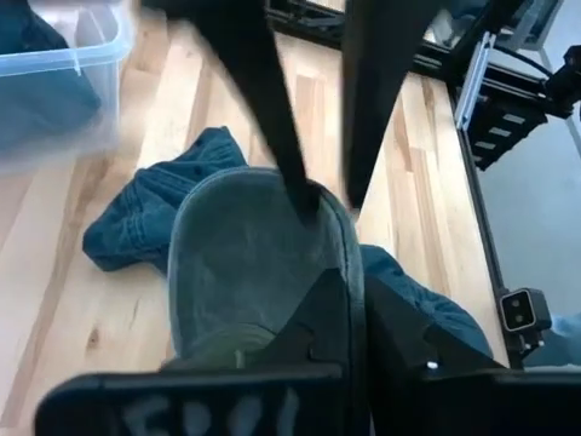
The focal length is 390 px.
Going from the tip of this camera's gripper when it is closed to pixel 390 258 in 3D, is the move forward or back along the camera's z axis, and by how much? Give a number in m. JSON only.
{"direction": "forward", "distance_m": 0.256}

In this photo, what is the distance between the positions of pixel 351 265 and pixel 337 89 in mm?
535

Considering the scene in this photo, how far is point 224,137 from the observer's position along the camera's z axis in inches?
16.98

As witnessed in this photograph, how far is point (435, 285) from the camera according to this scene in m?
0.47

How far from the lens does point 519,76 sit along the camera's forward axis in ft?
2.30

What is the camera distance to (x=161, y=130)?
1.537ft

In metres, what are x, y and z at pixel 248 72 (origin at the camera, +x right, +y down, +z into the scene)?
(-0.011, -0.038, 0.102)

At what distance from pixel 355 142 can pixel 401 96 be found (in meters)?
0.56

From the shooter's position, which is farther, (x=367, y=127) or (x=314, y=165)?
(x=314, y=165)

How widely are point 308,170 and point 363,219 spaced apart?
0.10m

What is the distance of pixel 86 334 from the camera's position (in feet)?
1.15

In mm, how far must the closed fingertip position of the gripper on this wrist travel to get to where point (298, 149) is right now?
45

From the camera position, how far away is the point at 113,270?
0.38 metres

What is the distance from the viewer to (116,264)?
14.64 inches

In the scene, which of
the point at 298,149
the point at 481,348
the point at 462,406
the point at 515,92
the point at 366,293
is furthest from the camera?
the point at 515,92

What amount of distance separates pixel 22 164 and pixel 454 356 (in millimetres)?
456

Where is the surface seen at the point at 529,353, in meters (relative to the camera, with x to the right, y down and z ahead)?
(0.286, 0.161, 0.444)

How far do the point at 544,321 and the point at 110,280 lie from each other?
46.4 cm

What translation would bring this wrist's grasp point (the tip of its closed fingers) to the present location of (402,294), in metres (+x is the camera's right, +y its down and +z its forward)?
(0.086, 0.051, 0.247)

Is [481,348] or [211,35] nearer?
[211,35]

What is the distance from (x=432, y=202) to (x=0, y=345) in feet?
1.62

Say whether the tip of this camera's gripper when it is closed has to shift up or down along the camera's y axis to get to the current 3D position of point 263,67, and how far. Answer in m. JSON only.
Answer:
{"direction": "up", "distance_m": 0.059}

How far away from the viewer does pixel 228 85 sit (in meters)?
0.53

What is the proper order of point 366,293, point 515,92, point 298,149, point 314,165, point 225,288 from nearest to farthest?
1. point 366,293
2. point 298,149
3. point 225,288
4. point 314,165
5. point 515,92

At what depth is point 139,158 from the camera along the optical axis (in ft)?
1.46

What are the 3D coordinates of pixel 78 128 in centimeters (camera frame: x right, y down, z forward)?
(-20.6, -8.7, 39.6)
